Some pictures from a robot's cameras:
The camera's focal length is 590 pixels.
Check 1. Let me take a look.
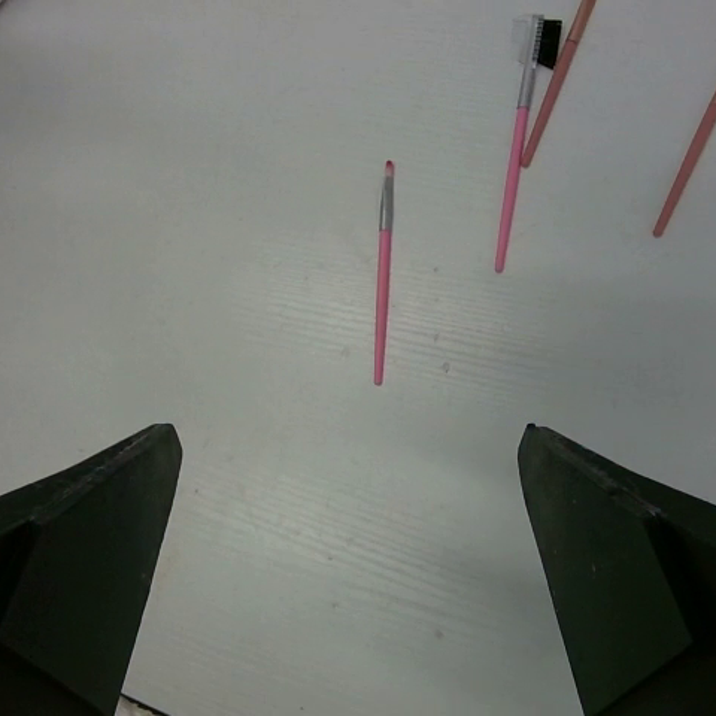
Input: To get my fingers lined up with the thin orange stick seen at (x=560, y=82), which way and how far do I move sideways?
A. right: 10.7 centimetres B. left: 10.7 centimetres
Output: A
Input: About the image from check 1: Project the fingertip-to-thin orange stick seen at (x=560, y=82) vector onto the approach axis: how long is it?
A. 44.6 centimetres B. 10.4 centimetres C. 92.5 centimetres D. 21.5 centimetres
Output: D
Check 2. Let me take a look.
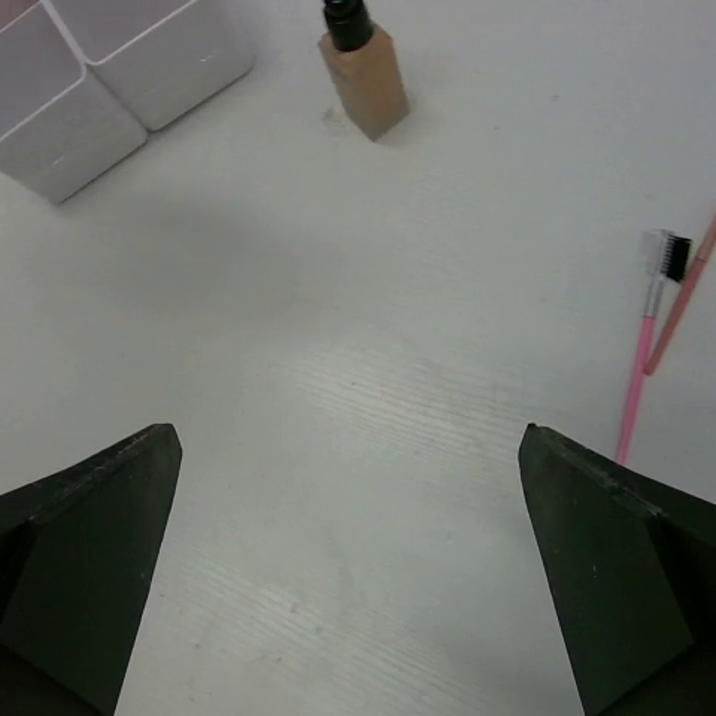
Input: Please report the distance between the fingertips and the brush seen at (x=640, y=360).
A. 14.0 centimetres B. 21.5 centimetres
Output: B
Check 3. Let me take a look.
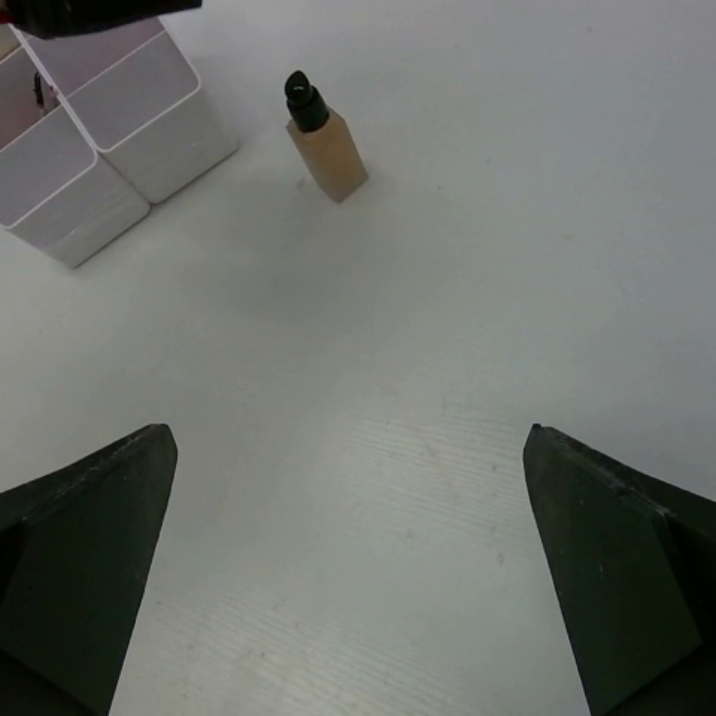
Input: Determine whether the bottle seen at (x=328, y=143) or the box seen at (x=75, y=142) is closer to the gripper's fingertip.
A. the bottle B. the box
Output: A
